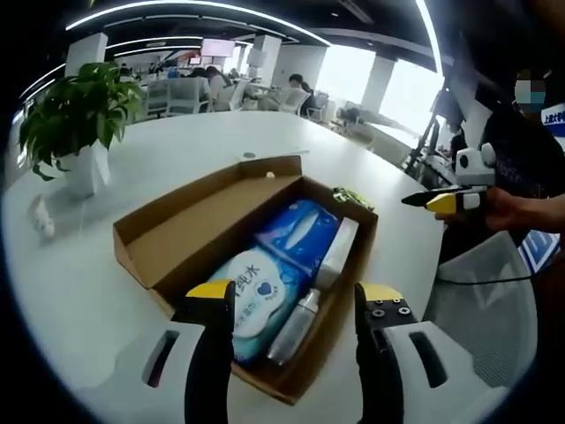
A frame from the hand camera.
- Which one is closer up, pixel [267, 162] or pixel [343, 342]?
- pixel [343, 342]
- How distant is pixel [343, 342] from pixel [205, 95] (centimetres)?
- approx. 259.9 cm
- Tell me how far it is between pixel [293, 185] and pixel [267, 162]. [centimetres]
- approx. 9.1 cm
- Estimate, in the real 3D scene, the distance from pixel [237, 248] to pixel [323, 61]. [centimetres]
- approx. 592.0 cm
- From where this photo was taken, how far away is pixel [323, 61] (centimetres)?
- approx. 421.6 cm
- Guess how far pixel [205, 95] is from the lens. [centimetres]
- approx. 190.7 cm
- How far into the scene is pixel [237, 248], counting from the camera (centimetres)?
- approx. 22.8 cm
